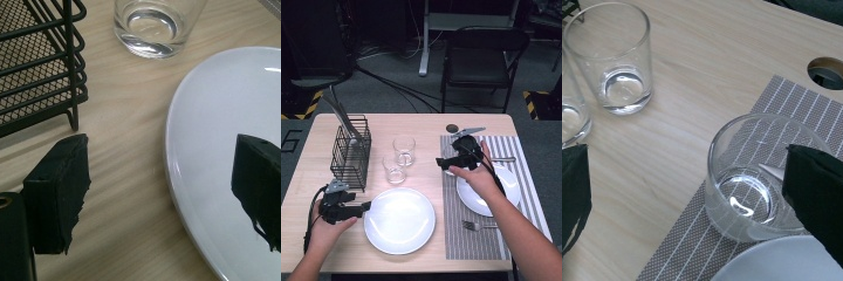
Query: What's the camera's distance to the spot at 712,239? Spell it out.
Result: twenty-one centimetres
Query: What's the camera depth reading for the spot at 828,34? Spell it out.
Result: thirty-four centimetres
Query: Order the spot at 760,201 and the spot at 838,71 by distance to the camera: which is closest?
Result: the spot at 760,201
